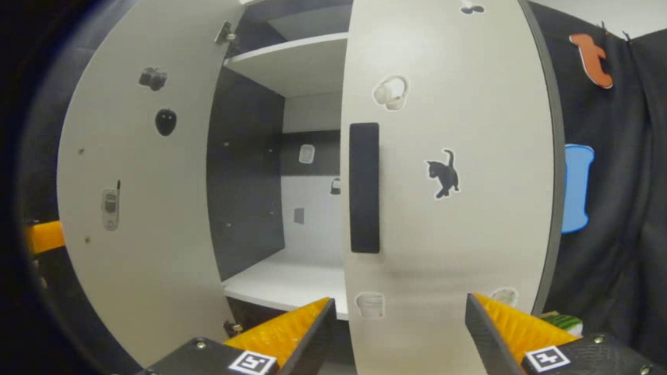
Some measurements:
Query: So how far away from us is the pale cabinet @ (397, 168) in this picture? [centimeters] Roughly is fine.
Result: Maybe 24 centimeters.
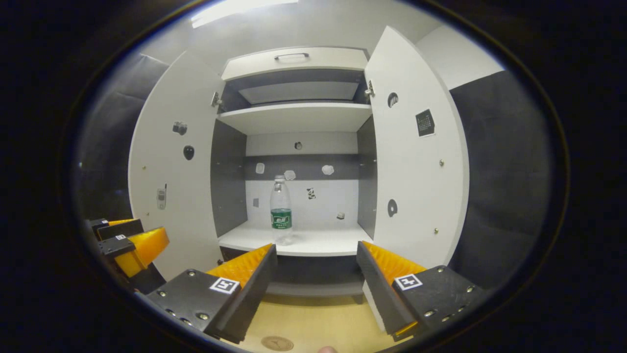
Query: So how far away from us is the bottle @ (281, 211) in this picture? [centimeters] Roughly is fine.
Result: Maybe 44 centimeters.
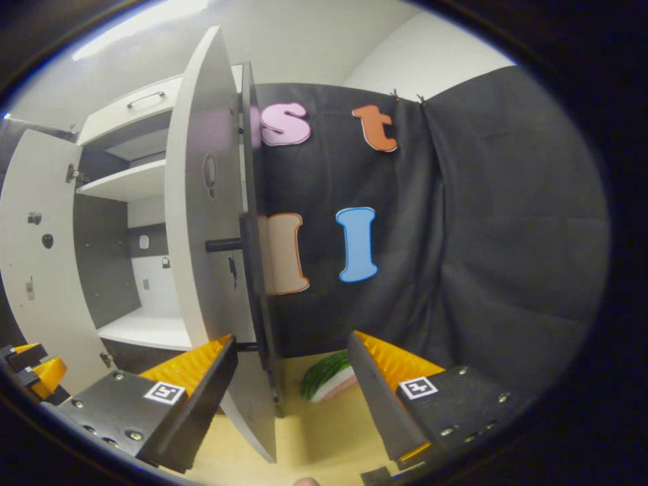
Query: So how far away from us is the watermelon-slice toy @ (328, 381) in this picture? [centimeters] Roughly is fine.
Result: Maybe 48 centimeters.
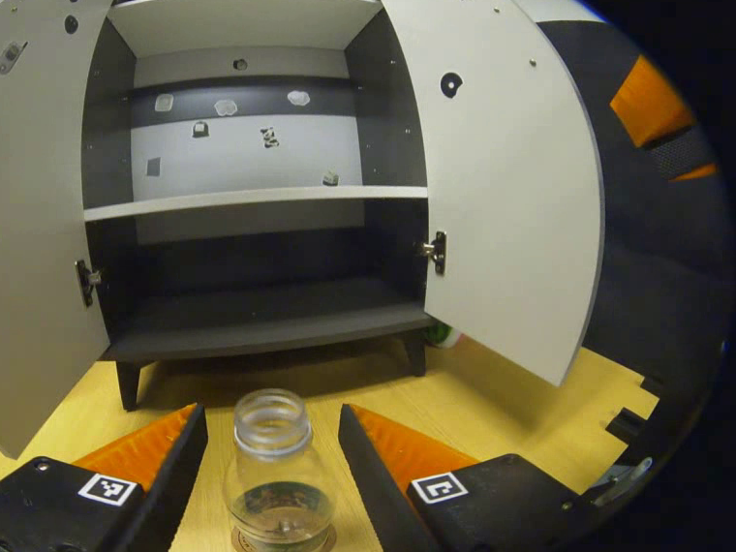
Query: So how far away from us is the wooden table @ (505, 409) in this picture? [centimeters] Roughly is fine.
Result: Maybe 40 centimeters.
